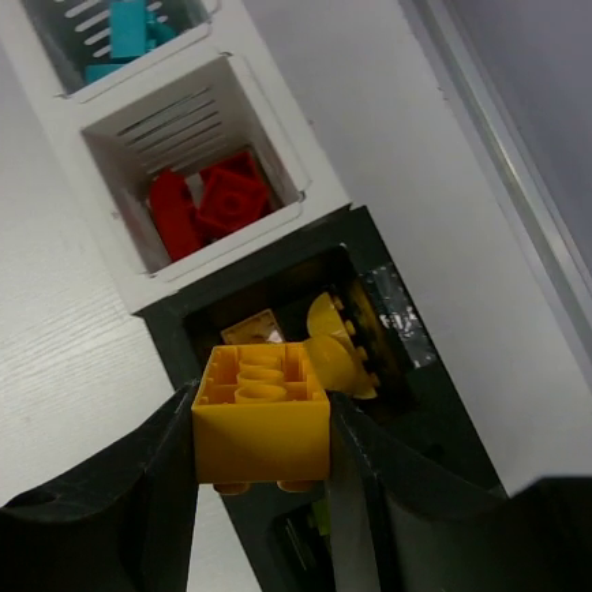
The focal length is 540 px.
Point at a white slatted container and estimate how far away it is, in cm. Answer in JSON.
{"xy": [206, 96], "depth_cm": 25.7}
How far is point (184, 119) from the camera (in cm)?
26.8
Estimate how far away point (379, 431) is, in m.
0.108
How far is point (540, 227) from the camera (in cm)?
35.3
